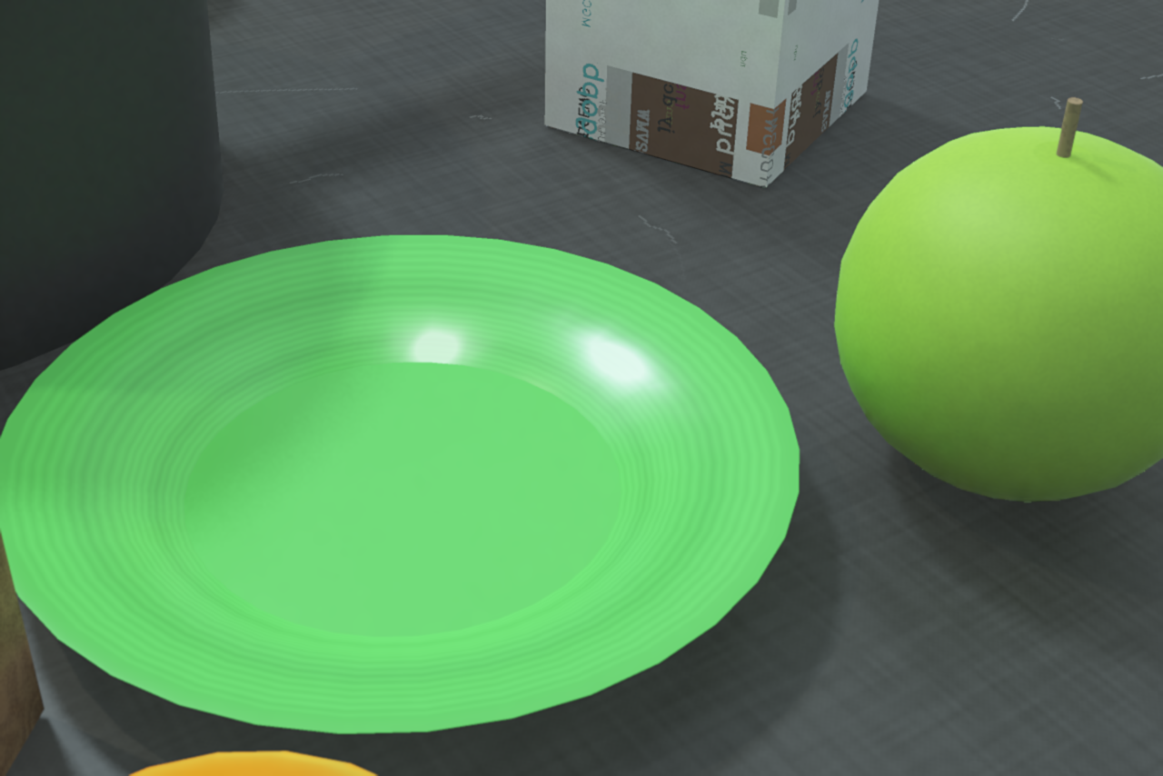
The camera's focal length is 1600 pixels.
1. Give an estimate of the distance between the plate near (394, 483) and the spot at pixel (929, 164). Answer in mm. A rough figure will do.
Around 113 millimetres.
2. The plate near (394, 483) — depth, in mm? A rough figure will do.
297 millimetres from the camera.
3. For the log: distance between the spot at pixel (13, 484) and the spot at pixel (876, 161), in mm? A rough figure will do.
Approximately 236 millimetres.
4. I want to know how far the spot at pixel (840, 383) is from the camera. Answer in mm. A rough figure will do.
The spot at pixel (840, 383) sits about 333 millimetres away.
5. Find the distance between the spot at pixel (1005, 397) and the spot at pixel (1121, 551). Answer in mm. A rough figure will do.
~47 millimetres
6. I'd like to know which is nearer the camera: the spot at pixel (1005, 397) or the spot at pixel (876, 161).
The spot at pixel (1005, 397) is closer.
7. What's the depth to the spot at pixel (633, 464), in mm? A rough figure will do.
The spot at pixel (633, 464) sits about 300 millimetres away.
8. The spot at pixel (929, 164) — depth, in mm? A rough figure will do.
286 millimetres from the camera.
